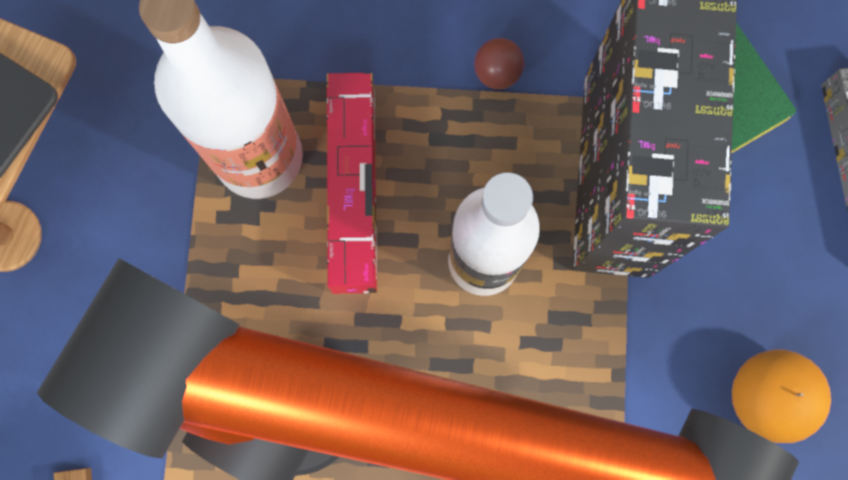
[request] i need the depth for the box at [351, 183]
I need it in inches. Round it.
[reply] 30 inches
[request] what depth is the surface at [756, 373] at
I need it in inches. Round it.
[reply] 29 inches
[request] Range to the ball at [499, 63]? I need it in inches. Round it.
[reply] 31 inches
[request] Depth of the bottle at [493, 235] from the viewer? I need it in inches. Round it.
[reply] 25 inches
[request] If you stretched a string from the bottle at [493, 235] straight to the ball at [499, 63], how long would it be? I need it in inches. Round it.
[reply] 9 inches
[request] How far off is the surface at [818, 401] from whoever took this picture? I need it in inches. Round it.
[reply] 29 inches
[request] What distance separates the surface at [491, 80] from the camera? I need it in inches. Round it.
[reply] 32 inches
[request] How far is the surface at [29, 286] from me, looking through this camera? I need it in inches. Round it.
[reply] 32 inches
